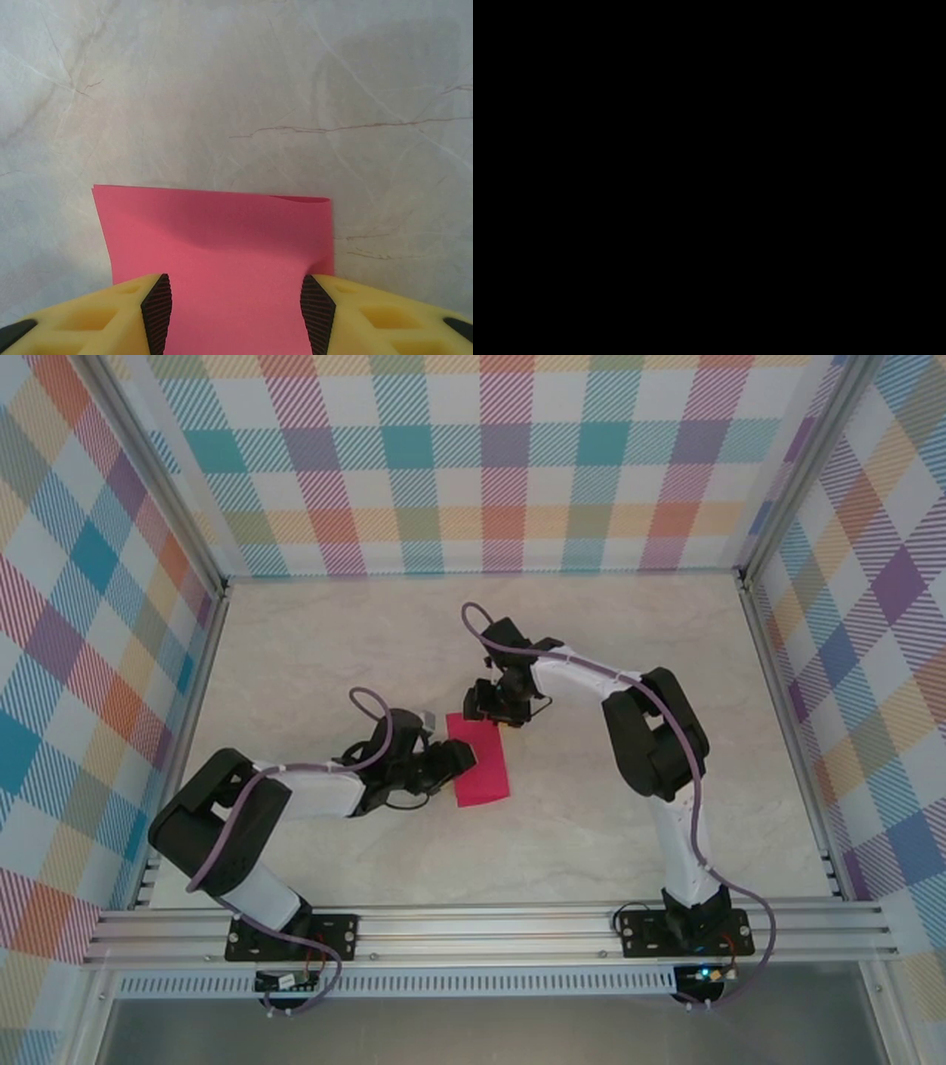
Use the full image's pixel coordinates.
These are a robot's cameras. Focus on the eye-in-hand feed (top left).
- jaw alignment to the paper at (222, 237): 0.005 m to the left / 0.011 m up
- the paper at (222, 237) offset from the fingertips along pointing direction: 0.012 m
